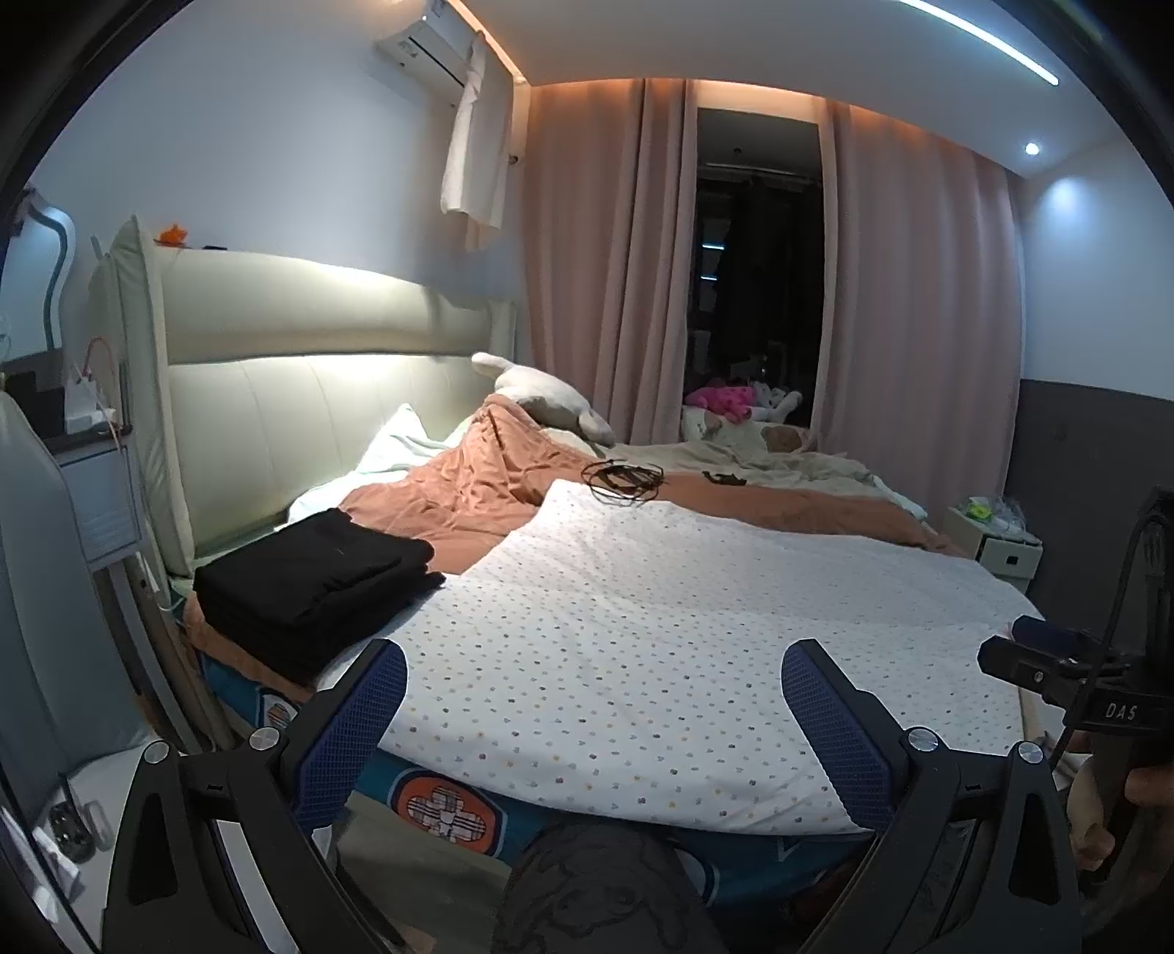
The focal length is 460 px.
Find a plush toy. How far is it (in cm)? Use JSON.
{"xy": [543, 388], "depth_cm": 146.2}
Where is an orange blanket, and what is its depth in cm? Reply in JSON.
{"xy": [478, 492], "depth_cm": 123.9}
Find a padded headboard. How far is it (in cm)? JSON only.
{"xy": [308, 382], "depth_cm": 96.1}
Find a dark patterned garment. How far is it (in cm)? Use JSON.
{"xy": [602, 887], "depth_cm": 28.6}
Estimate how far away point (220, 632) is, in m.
0.48
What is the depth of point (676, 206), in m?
1.69
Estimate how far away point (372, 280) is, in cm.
117.6
